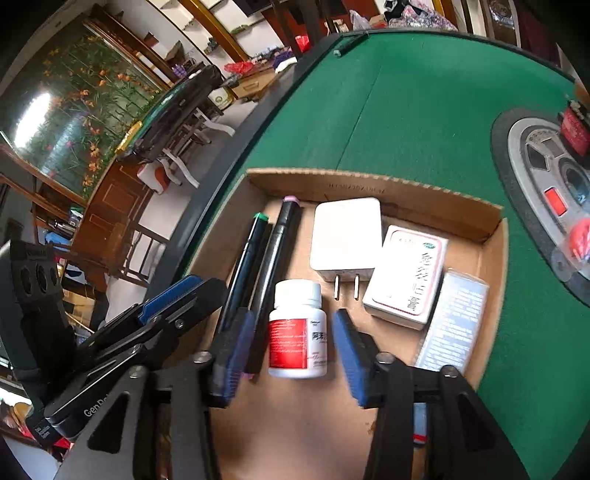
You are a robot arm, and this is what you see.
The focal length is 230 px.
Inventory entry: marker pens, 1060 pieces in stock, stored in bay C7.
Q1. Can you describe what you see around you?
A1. My black gripper is reaching over a shallow cardboard box on a green table, with two markers, a white plug-in charger, a small white bottle and a couple of small boxes inside it. A grey device sits on the table to the right. In the background there are wooden furniture, a cluttered surface and a large window with greenery behind it.

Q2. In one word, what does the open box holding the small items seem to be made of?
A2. Cardboard

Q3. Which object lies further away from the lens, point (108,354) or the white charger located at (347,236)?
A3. The white charger located at (347,236)

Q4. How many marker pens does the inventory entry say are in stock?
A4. The entry says there are 1060 pieces in stock.

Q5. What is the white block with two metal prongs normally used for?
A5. Charging electronic devices

